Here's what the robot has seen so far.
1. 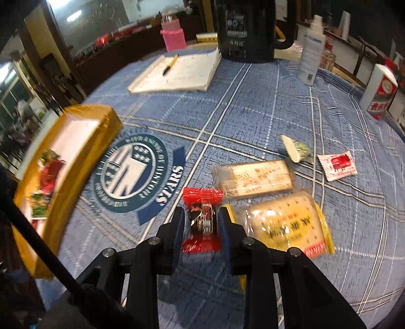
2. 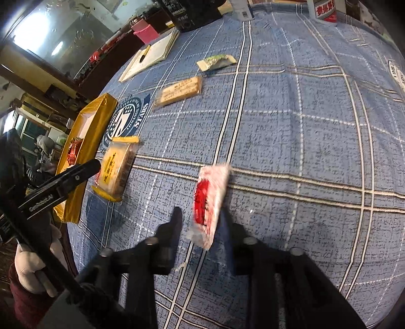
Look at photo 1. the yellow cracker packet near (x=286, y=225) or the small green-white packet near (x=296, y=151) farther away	the small green-white packet
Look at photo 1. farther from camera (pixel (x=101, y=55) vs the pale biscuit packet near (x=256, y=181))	pixel (x=101, y=55)
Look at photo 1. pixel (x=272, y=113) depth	205 mm
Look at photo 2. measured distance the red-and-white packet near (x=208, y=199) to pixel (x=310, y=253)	98 mm
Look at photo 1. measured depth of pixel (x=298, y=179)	152 mm
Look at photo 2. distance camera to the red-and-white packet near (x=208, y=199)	125 mm
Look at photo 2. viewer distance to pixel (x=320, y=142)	111 mm
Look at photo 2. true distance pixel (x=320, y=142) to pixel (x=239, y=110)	92 mm
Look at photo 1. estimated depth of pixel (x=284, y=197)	129 mm
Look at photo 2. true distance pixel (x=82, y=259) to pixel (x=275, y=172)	367 mm
